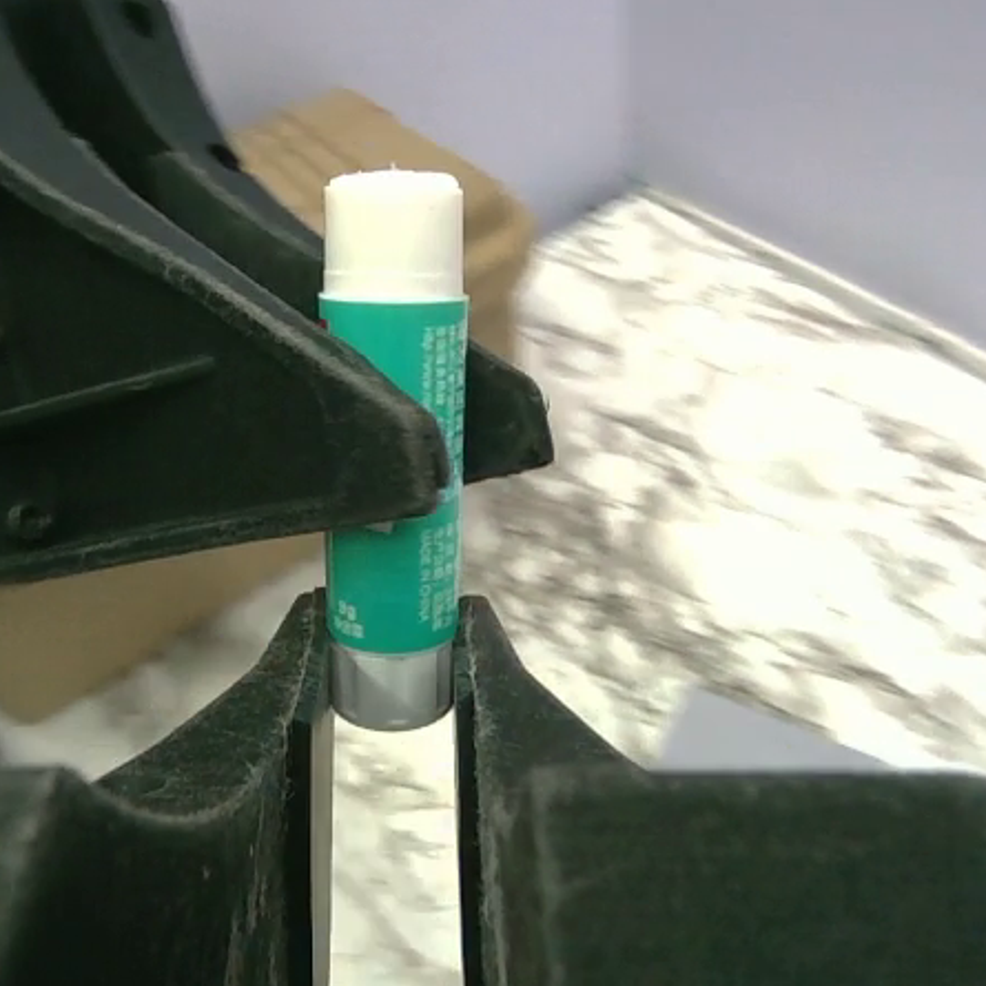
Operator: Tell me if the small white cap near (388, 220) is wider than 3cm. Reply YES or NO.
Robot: NO.
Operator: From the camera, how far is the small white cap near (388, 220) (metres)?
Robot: 0.107m.
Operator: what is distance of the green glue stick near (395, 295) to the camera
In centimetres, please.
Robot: 10.9cm.
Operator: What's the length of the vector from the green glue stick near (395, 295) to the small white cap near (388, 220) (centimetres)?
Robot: 0.9cm.
